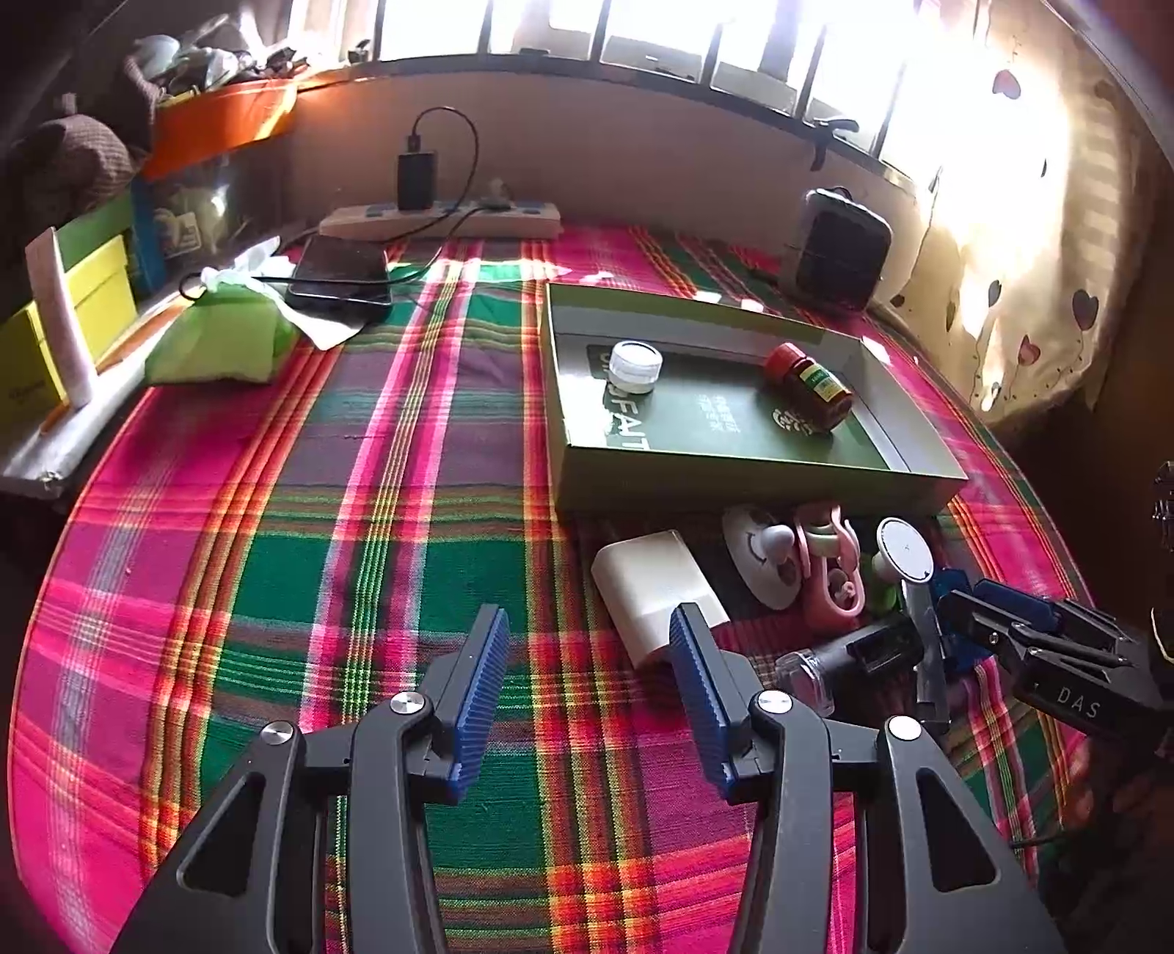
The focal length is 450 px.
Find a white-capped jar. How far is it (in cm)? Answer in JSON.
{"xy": [635, 365], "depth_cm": 23.0}
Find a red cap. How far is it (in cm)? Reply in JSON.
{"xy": [784, 359], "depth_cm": 25.6}
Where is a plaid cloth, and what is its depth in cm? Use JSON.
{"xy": [367, 514], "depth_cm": 16.6}
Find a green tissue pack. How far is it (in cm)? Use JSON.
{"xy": [221, 342], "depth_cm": 17.7}
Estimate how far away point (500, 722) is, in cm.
12.5
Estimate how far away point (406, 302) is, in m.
0.282
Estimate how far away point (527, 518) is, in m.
0.177
